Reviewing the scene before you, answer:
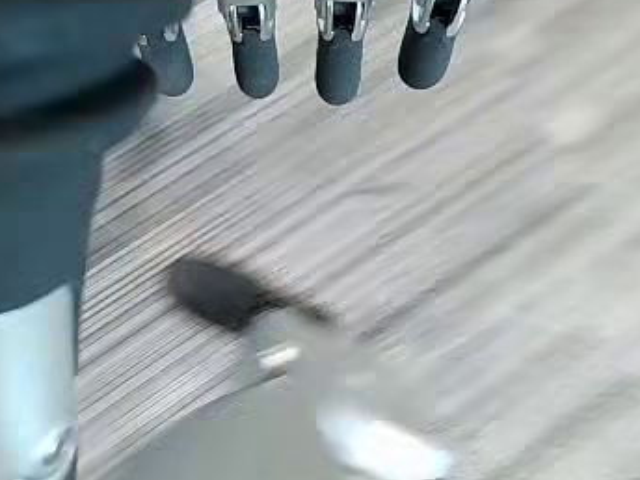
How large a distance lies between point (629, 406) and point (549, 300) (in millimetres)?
123

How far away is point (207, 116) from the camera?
56.7 cm

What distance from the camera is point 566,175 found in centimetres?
59.2

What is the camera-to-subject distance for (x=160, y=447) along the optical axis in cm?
22.4

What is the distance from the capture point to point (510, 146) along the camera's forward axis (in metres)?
0.59

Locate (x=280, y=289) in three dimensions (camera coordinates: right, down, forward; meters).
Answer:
(-0.039, 0.047, 0.555)

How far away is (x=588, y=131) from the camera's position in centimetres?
59.9

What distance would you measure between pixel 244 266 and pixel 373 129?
0.608 feet

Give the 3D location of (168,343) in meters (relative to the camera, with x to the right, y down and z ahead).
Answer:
(-0.142, 0.096, 0.538)

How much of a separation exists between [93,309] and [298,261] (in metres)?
0.20

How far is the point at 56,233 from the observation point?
7.5 centimetres

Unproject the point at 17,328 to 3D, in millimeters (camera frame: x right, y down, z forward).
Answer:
(-42, 12, 80)

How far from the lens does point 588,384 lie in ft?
1.88

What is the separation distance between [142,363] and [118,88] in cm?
51.1

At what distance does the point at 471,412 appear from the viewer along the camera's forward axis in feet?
1.84

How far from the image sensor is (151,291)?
1.780 ft

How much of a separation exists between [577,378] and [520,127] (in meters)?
0.25

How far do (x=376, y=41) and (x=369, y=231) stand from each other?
0.630 ft
